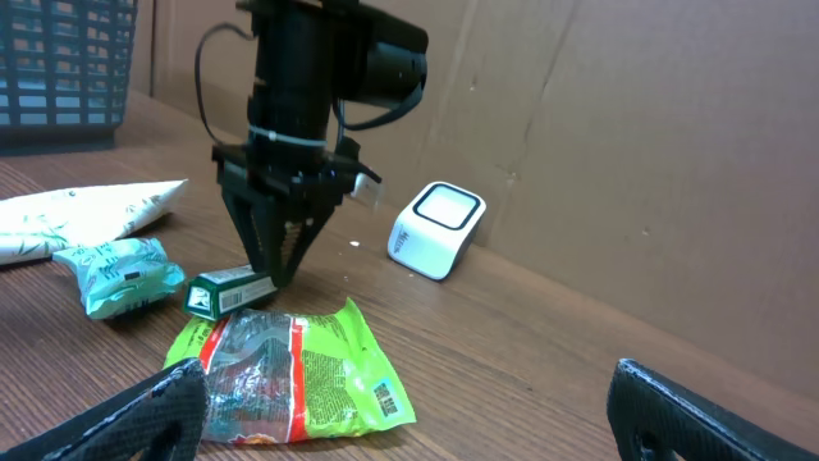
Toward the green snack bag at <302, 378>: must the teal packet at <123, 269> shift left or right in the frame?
right
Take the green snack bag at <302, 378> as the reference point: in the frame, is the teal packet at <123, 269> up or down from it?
up
